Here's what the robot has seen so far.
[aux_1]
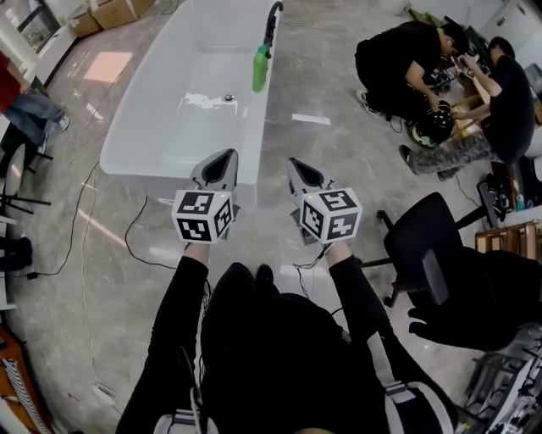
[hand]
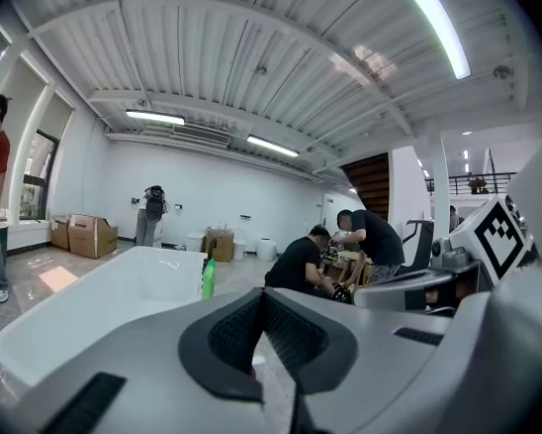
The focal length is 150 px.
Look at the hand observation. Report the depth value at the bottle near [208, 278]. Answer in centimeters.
approximately 50 cm
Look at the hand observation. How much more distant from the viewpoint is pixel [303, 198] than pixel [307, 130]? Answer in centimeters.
approximately 196 cm
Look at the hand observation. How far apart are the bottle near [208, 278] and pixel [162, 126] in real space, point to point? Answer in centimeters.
approximately 369 cm
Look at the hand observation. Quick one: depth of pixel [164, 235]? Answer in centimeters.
approximately 295 cm
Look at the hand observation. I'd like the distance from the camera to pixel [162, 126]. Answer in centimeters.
approximately 250 cm
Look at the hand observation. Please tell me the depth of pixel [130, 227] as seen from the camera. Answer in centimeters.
approximately 258 cm
